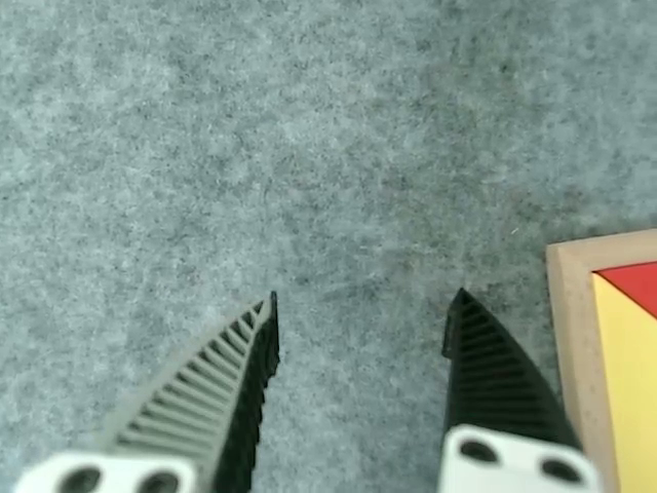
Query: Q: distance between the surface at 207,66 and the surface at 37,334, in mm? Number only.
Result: 102
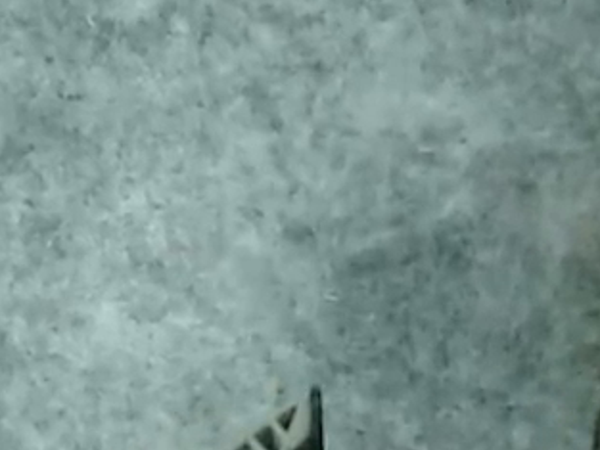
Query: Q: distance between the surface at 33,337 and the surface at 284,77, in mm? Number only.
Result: 54
